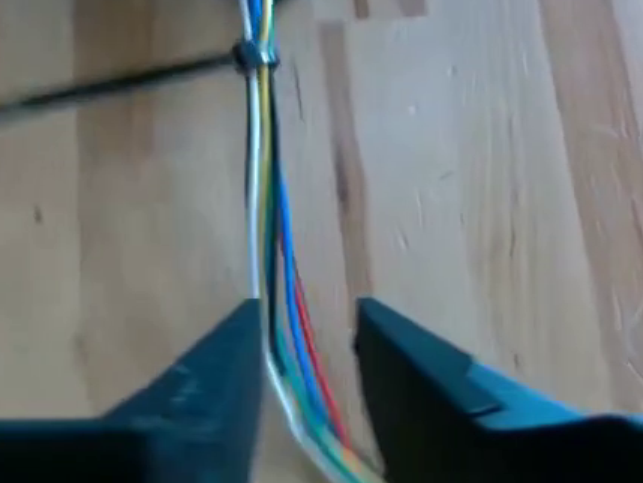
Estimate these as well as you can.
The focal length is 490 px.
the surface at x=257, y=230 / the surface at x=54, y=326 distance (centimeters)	7.6
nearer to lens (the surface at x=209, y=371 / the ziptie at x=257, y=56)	surface at x=209, y=371
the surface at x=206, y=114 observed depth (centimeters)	17.2
